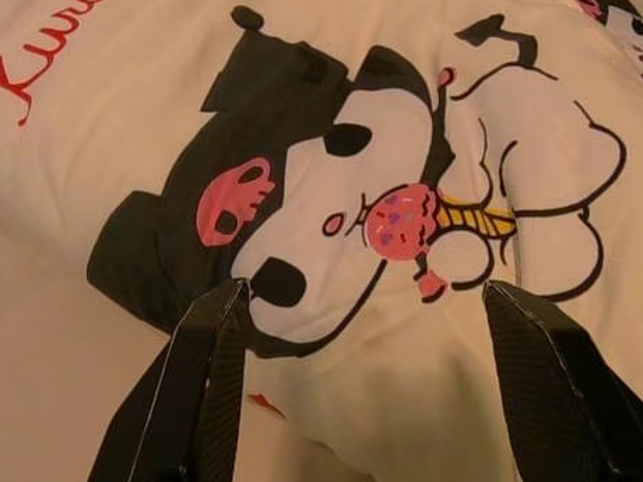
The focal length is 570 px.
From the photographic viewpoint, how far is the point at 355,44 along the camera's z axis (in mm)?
293

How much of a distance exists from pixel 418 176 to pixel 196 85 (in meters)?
0.132

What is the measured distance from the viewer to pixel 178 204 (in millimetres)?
248

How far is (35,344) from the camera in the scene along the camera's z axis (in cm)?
29.4

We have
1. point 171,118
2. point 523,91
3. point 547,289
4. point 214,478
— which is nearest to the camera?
point 214,478

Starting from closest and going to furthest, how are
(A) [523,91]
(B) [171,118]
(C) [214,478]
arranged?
1. (C) [214,478]
2. (A) [523,91]
3. (B) [171,118]

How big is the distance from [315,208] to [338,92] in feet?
0.235

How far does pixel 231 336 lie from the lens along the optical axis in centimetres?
9.6

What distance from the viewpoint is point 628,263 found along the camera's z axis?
0.177 m

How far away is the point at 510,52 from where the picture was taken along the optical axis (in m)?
0.234

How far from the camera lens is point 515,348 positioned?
0.102m

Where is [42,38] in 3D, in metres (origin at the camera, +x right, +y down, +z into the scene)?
(-0.149, -0.109, 0.306)

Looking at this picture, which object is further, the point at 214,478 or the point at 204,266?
the point at 204,266

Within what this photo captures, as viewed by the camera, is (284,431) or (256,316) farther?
(284,431)

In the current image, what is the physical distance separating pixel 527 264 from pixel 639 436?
0.381 ft

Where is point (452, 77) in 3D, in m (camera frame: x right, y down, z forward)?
(0.055, -0.068, 0.238)

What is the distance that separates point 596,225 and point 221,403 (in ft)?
0.473

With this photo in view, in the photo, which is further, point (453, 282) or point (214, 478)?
point (453, 282)

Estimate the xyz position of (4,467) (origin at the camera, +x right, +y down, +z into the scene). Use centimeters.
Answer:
(-14.2, 10.2, 26.2)

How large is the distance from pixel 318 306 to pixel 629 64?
6.35 inches

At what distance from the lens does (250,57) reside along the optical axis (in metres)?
0.301

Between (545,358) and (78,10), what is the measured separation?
1.052 ft

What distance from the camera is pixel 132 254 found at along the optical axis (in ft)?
0.837
